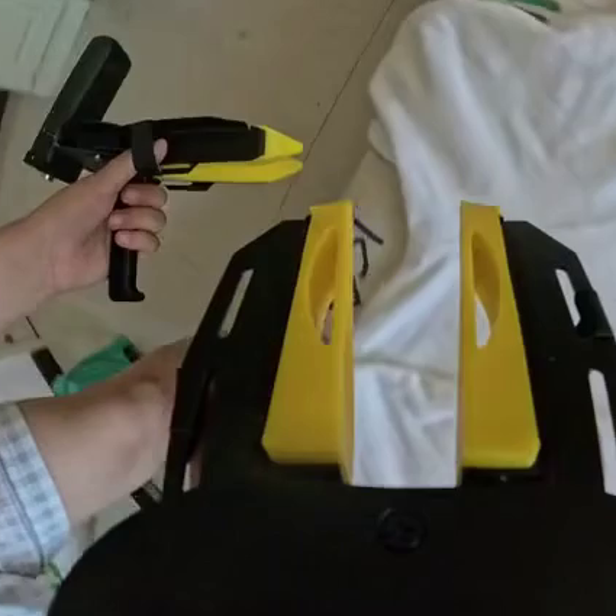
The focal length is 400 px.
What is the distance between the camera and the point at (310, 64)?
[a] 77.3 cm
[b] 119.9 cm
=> [a] 77.3 cm
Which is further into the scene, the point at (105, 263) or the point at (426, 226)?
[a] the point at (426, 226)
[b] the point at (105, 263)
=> [b] the point at (105, 263)
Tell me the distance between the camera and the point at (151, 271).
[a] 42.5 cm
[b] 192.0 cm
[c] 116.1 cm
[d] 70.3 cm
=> [c] 116.1 cm
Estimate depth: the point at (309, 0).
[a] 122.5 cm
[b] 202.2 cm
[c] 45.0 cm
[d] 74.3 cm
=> [d] 74.3 cm
